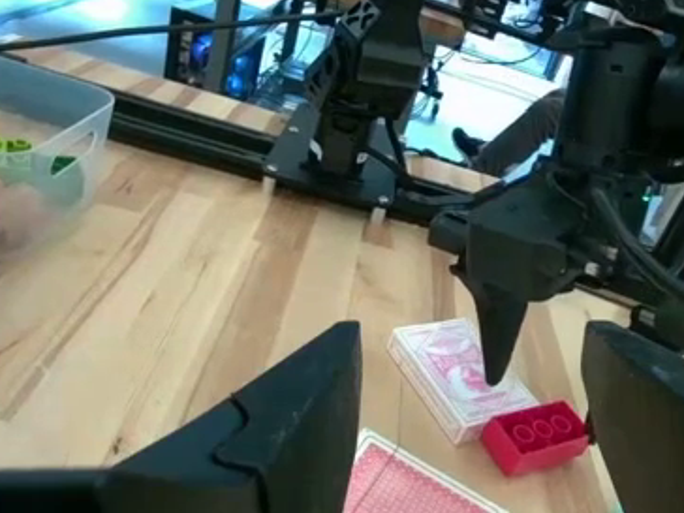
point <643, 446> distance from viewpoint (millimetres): 79
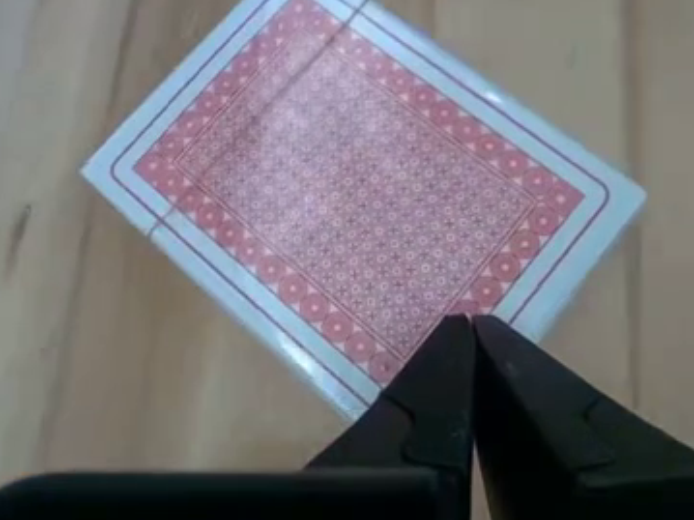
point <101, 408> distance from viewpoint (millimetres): 135
